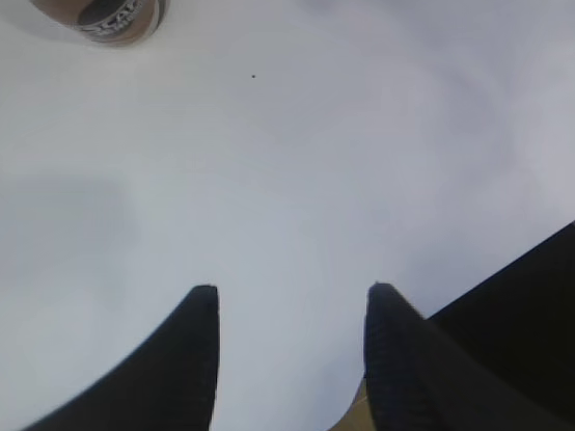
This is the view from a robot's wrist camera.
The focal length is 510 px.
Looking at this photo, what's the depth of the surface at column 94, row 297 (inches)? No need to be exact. 13 inches
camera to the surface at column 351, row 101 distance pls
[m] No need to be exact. 0.32 meters
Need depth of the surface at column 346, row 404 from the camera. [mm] 349 millimeters
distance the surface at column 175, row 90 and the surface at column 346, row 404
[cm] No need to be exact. 23 centimeters
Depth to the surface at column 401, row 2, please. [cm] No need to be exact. 31 centimeters
